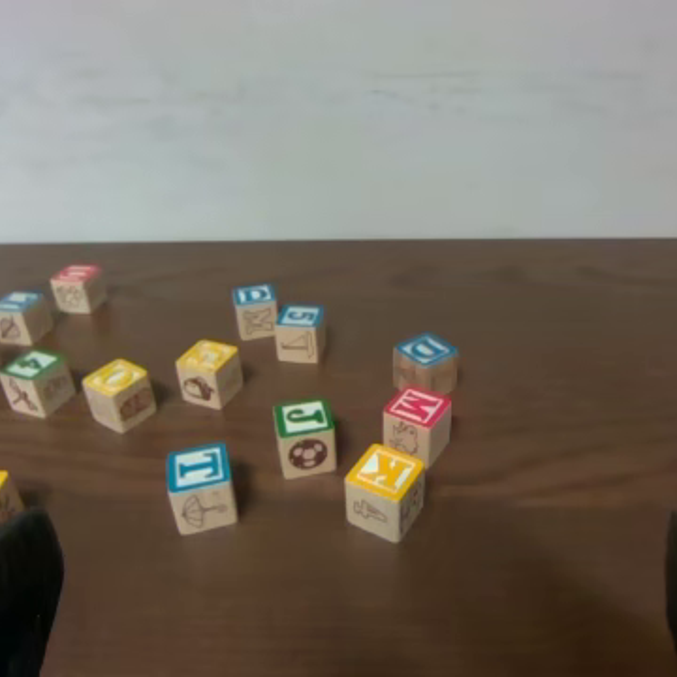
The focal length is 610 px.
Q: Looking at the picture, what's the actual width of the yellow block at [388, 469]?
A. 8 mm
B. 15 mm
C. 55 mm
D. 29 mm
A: D.
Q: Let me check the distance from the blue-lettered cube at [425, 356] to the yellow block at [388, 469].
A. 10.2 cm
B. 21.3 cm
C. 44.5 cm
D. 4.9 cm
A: A.
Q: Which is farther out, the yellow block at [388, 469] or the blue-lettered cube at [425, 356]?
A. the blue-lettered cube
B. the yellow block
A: A.
